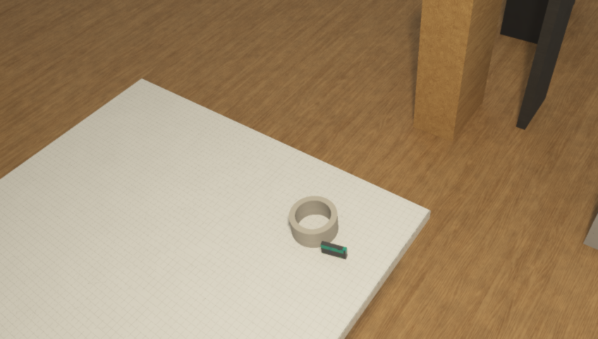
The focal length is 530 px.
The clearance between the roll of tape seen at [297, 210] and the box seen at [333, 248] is 0.3 inches.
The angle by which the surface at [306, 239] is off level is 90 degrees.
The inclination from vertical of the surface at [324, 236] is 0 degrees.
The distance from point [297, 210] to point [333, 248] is 4.6 inches.
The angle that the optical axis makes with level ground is 46 degrees.
